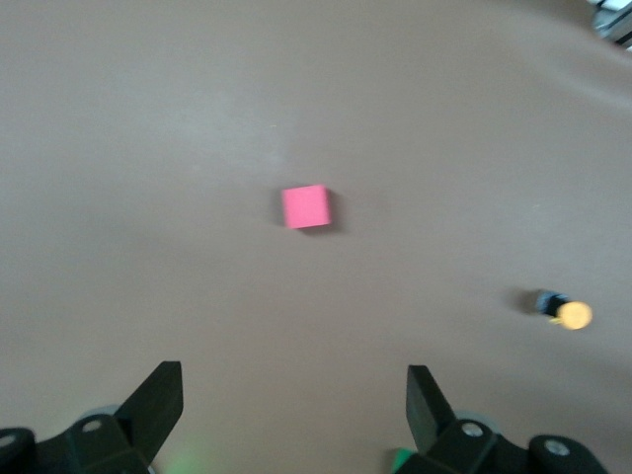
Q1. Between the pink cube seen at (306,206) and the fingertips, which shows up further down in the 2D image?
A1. In the 2D image, the fingertips appear further down.

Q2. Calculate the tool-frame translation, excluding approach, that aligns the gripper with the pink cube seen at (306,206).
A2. The sideways and vertical offset from the gripper's axis to the pink cube seen at (306,206) is 0.9 cm to the left and 7.7 cm up.

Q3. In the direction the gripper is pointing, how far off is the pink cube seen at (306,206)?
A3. The remaining forward travel before the fingers are even with the pink cube seen at (306,206) is 41.8 cm.

